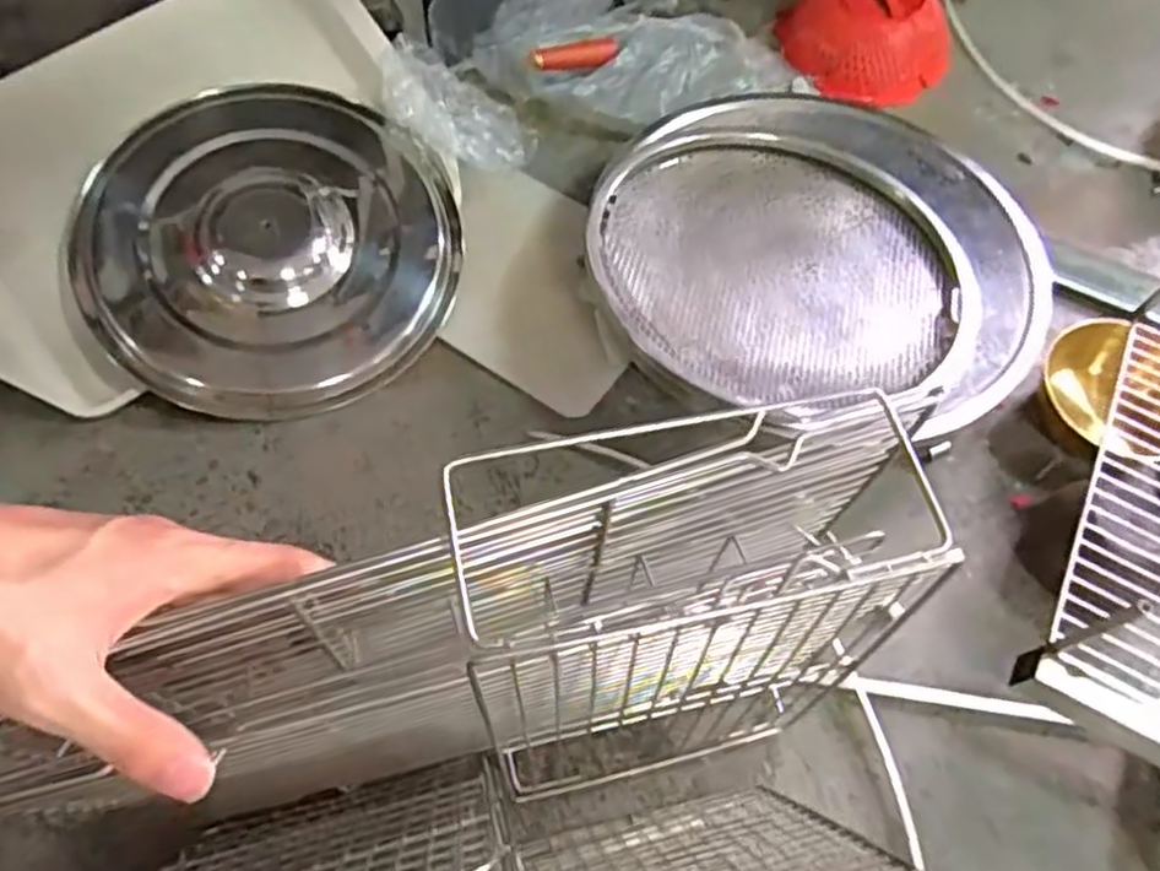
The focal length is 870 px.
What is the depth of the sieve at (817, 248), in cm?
76.4
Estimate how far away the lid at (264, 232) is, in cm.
73.5
